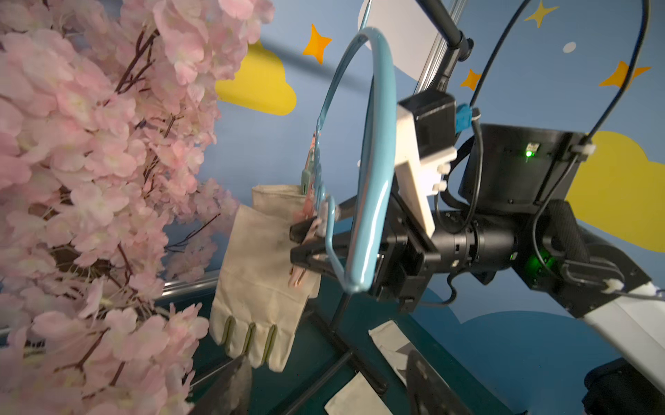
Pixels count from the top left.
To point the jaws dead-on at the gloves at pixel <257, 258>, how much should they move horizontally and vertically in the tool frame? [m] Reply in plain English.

Shift 0.075 m left and 0.051 m down.

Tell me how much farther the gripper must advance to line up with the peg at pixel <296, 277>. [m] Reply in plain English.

Close to 0.102 m.

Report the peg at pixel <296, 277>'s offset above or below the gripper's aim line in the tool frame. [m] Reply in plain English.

It's 0.043 m down in the gripper's frame.

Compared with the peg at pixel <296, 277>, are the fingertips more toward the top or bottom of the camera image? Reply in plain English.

The fingertips are closer to the bottom edge than the peg at pixel <296, 277>.

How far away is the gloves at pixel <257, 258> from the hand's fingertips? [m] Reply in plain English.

Around 0.167 m to the gloves at pixel <257, 258>.

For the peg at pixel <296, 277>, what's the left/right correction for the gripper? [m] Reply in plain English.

I'd say 0.028 m left.

